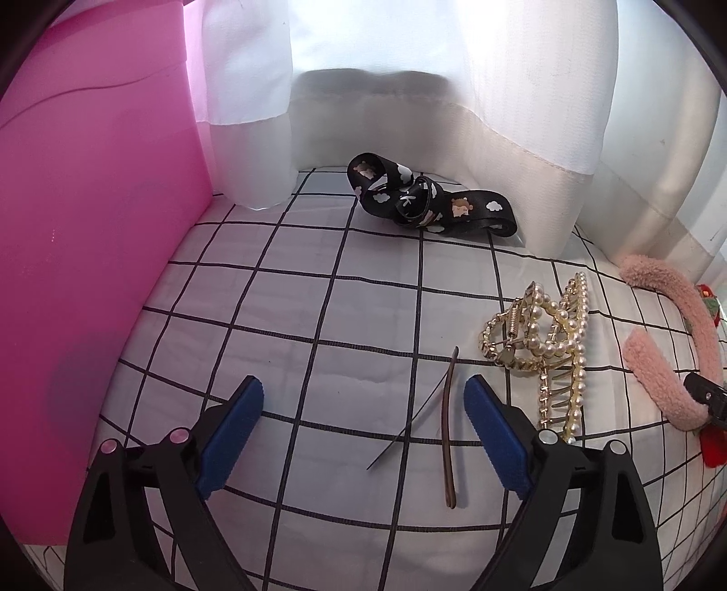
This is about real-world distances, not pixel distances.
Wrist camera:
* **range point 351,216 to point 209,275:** 10.0 centimeters
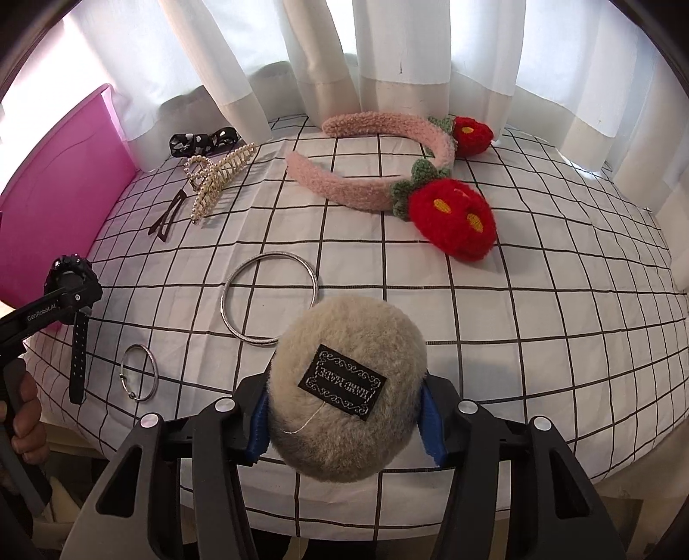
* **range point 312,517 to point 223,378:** 10.6 centimeters
